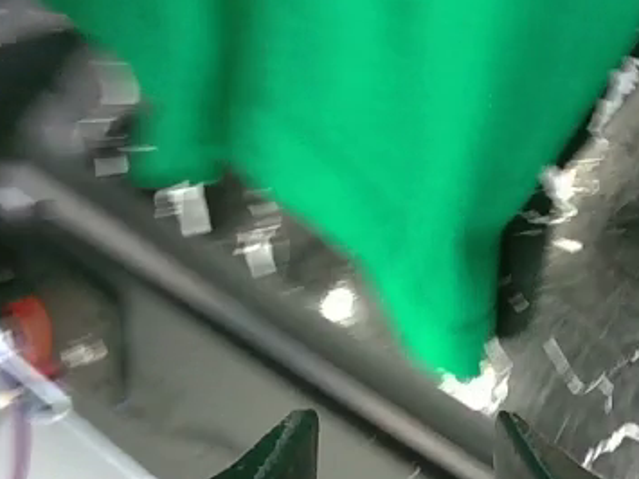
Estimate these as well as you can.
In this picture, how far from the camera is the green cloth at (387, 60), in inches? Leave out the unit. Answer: 6.9
